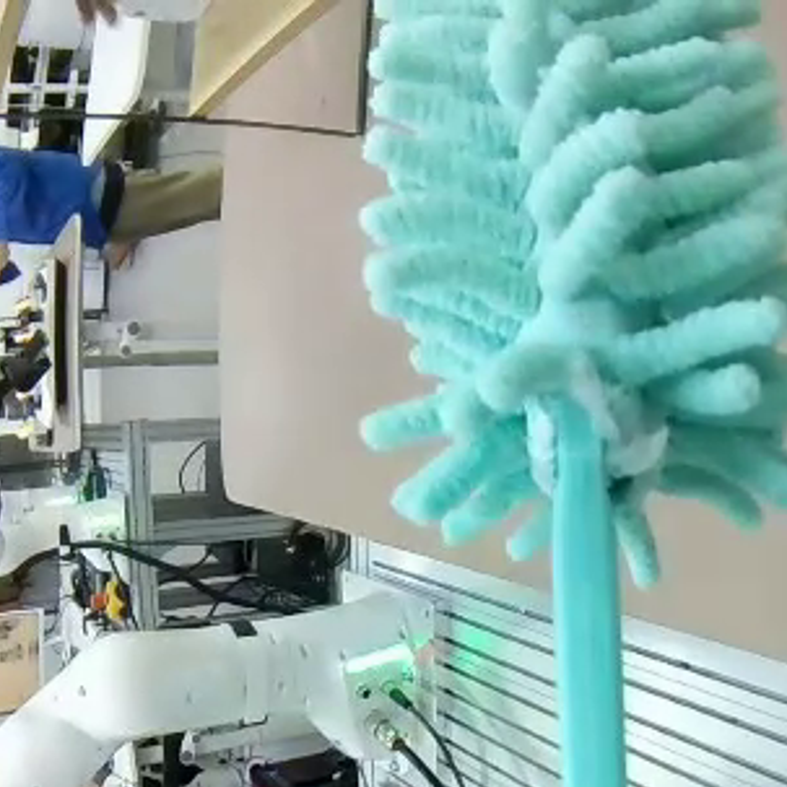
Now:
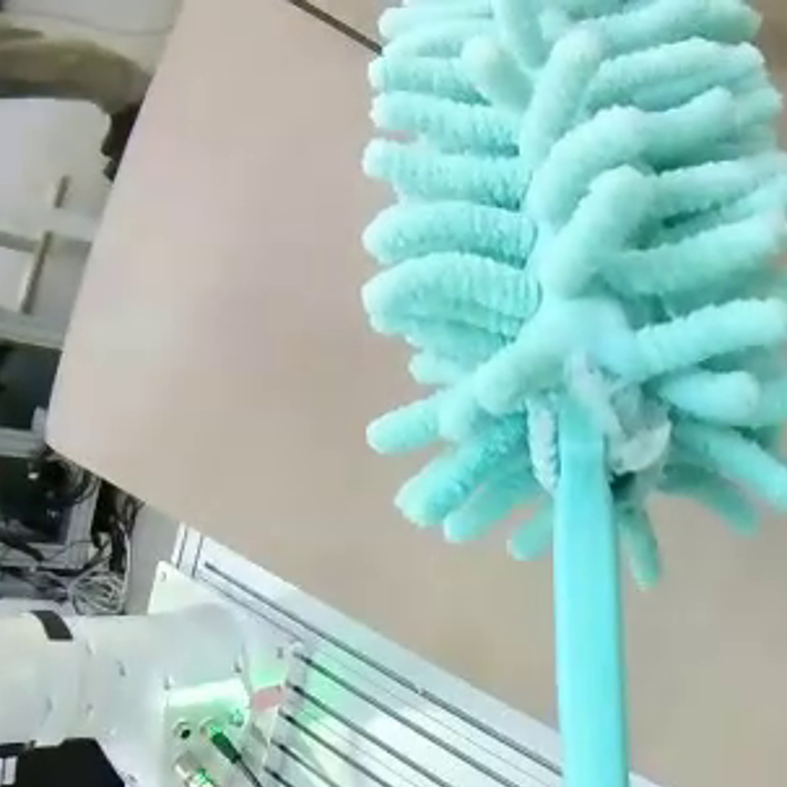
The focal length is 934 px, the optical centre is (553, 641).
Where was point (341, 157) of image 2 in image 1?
[336, 214]
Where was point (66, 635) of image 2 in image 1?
[252, 632]
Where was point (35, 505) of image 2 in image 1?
[298, 574]
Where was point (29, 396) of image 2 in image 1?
hidden
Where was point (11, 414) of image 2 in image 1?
hidden
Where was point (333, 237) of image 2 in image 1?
[346, 275]
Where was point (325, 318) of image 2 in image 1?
[354, 336]
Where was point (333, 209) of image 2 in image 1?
[341, 254]
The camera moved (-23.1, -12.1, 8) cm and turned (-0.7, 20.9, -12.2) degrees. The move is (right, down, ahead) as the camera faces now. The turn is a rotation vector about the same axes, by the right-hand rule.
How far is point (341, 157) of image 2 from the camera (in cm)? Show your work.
Match in image 1: (336, 214)
Lens distortion: too large to triangulate
Depth ≈ 60.6 cm
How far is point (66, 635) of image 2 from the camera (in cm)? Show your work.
Match in image 1: (252, 632)
Lens distortion: too large to triangulate
Depth ≈ 72.6 cm
